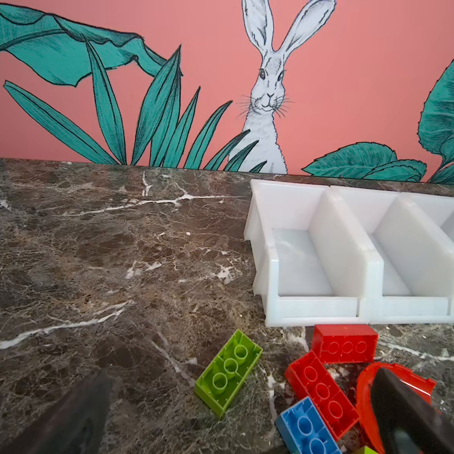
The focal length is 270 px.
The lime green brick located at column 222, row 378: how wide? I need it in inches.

1.3

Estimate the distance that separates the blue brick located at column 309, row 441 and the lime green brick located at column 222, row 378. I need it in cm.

8.4

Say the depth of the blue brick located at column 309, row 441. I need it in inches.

8.5

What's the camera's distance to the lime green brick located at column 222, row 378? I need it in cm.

24.1

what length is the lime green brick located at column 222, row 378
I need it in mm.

67

